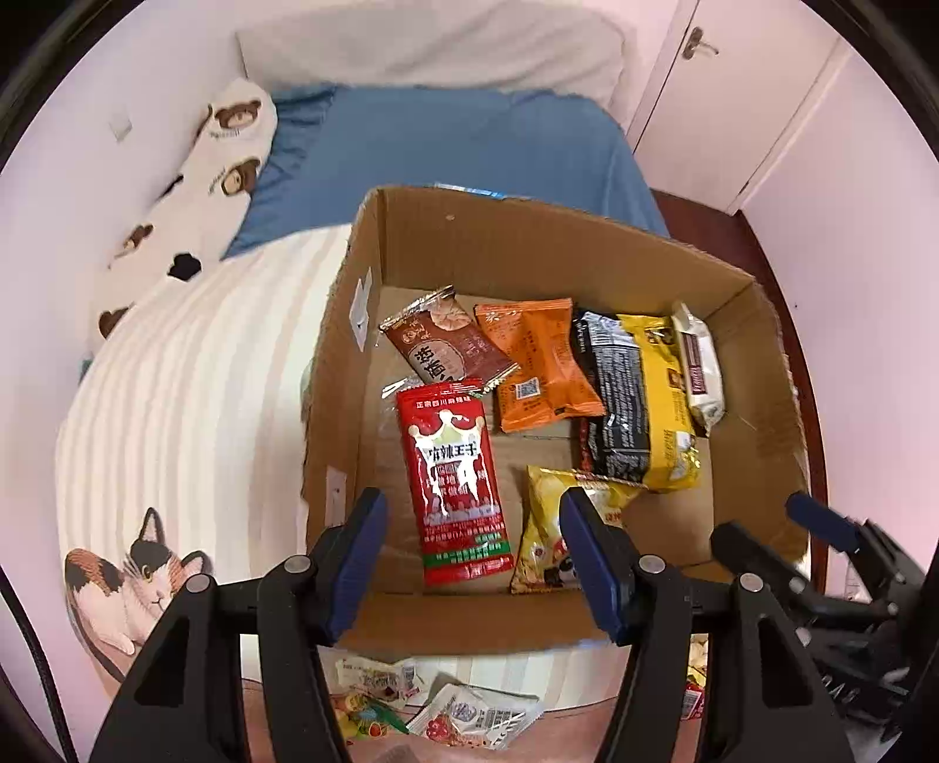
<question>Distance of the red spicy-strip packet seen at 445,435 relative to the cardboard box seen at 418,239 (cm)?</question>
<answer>roughly 14.1 cm</answer>
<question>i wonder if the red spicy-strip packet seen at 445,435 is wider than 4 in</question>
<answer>No</answer>
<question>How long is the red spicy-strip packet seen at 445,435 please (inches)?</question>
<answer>5.4 in, roughly.</answer>
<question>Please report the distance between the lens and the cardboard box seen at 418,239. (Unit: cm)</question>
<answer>Maybe 24.1 cm.</answer>
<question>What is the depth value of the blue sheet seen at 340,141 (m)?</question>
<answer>0.859 m or so.</answer>
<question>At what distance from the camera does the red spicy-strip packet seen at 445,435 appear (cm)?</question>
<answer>I'd estimate 24.5 cm.</answer>
